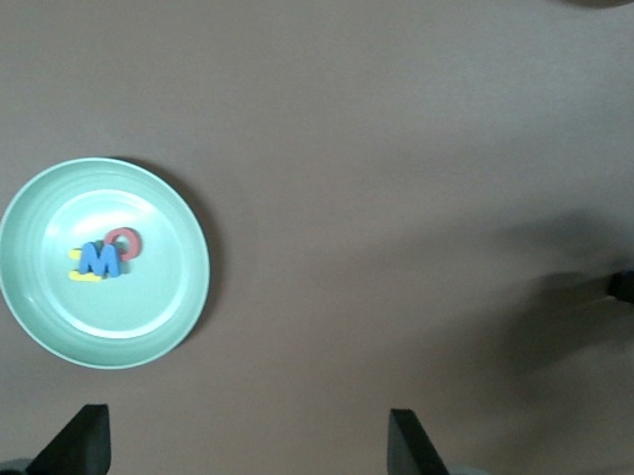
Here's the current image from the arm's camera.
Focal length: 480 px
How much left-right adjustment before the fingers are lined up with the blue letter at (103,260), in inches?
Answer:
left by 6 in
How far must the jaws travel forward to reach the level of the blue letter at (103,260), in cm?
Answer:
~28 cm
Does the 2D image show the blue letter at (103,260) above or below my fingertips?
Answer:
above
